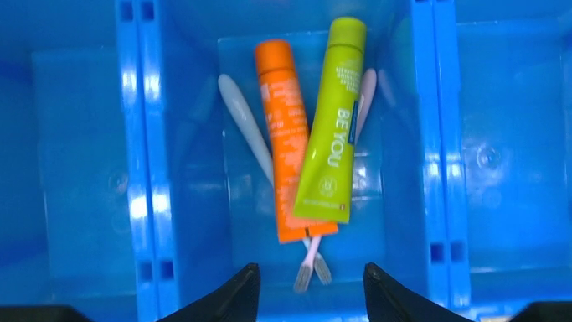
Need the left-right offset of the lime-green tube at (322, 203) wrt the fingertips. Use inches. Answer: Best guess: 0.3 inches to the right.
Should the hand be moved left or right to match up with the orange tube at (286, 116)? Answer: Left!
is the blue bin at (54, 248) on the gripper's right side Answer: No
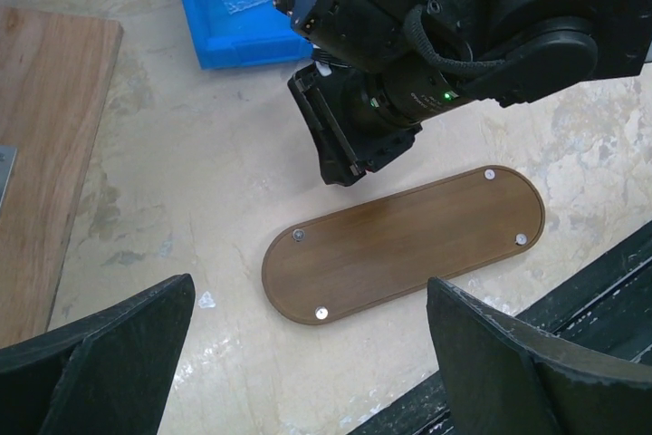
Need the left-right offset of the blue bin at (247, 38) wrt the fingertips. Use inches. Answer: Best guess: 3.1 inches to the left.
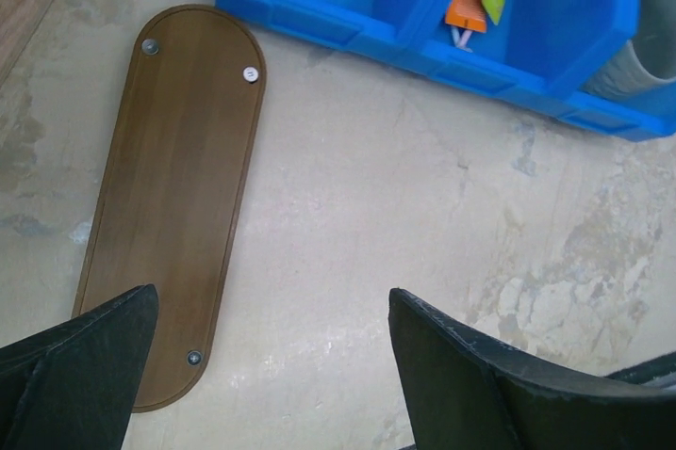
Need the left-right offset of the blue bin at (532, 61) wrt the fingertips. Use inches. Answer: Best guess: 9.2 inches to the right.
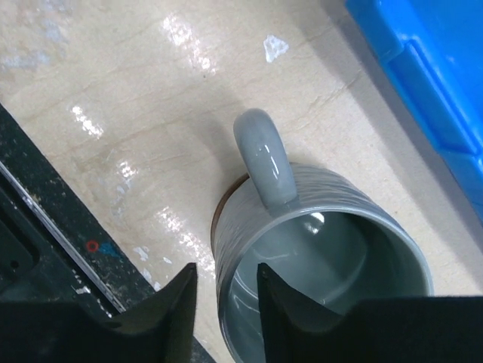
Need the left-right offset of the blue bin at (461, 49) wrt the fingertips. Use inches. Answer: Best guess: 6.3 inches to the right.
